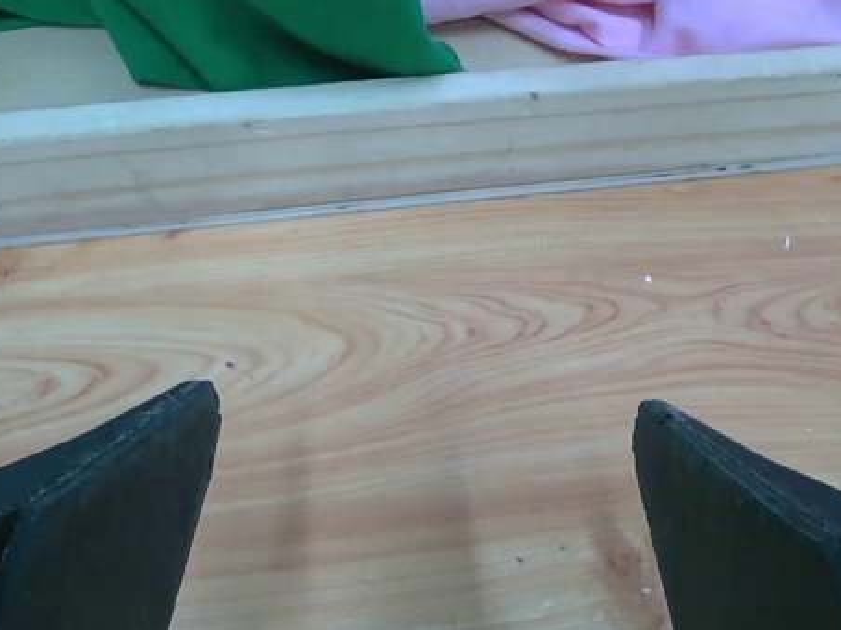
[request] how far ahead of the gripper tips is the pale wooden rail along its axis
In cm, please.
[reply] roughly 14.2 centimeters
[request] teleop check: sideways distance from claw to the pale wooden rail, in cm?
[reply] left: 1.9 centimeters
